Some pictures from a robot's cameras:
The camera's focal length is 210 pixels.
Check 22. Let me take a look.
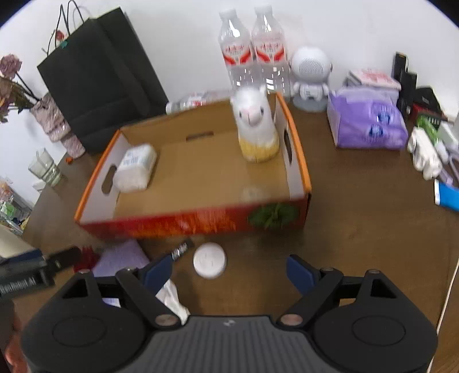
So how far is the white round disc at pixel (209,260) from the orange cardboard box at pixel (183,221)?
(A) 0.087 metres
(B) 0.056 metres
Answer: (B) 0.056 metres
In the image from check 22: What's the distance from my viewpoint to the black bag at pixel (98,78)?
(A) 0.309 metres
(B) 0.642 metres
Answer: (A) 0.309 metres
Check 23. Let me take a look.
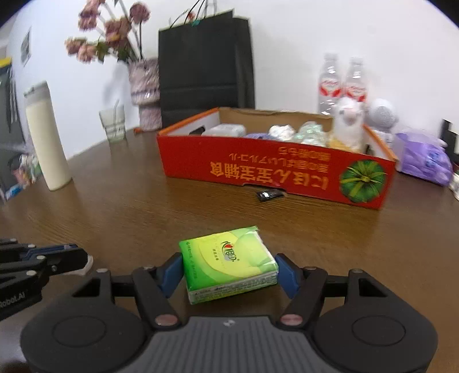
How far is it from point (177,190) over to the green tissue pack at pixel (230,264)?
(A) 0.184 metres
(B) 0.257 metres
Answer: (A) 0.184 metres
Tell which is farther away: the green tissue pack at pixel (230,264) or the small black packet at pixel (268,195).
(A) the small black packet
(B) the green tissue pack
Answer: (A) the small black packet
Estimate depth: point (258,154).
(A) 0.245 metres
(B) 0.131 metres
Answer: (A) 0.245 metres
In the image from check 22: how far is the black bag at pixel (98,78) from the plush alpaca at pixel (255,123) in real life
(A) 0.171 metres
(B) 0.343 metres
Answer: (B) 0.343 metres
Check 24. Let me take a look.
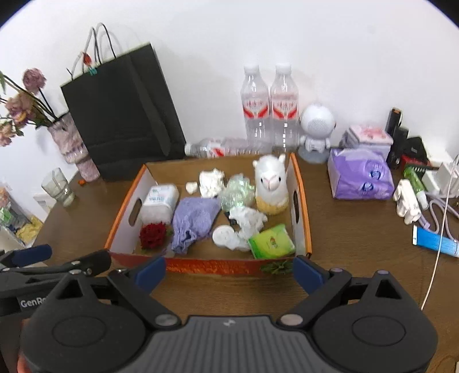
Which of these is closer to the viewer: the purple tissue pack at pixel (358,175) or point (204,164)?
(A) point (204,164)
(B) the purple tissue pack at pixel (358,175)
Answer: (B) the purple tissue pack at pixel (358,175)
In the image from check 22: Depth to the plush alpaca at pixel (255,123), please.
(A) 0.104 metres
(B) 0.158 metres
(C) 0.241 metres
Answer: (C) 0.241 metres
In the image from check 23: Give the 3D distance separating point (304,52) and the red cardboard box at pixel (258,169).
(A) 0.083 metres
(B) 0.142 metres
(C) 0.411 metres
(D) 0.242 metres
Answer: (C) 0.411 metres
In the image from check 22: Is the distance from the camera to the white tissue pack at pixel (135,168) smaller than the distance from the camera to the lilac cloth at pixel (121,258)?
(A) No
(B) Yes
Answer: (A) No
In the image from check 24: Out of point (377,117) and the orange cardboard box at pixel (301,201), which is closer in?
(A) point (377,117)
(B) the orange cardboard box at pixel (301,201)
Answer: (B) the orange cardboard box at pixel (301,201)
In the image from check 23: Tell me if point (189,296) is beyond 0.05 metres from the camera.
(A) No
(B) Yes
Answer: (B) Yes
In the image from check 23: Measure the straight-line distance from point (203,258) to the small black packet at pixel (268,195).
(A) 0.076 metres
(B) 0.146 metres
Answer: (B) 0.146 metres
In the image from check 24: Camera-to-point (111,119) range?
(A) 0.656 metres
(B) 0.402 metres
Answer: (B) 0.402 metres
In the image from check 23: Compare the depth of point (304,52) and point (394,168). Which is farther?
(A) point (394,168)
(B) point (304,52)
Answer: (B) point (304,52)
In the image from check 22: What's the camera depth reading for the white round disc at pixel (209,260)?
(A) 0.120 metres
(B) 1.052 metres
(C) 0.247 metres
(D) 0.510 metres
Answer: (C) 0.247 metres
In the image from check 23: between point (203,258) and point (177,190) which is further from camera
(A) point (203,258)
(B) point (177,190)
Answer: (B) point (177,190)
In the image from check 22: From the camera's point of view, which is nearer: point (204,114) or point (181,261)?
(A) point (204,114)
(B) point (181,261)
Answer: (B) point (181,261)
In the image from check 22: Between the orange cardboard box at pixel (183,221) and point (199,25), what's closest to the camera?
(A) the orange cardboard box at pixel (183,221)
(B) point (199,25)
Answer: (A) the orange cardboard box at pixel (183,221)
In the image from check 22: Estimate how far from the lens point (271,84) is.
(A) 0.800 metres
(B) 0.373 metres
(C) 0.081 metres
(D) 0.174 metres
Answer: (B) 0.373 metres
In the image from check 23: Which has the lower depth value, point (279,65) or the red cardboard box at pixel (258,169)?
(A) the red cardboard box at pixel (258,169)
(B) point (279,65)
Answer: (A) the red cardboard box at pixel (258,169)
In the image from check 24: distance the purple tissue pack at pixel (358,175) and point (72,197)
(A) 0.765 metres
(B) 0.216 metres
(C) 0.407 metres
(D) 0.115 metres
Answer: (A) 0.765 metres
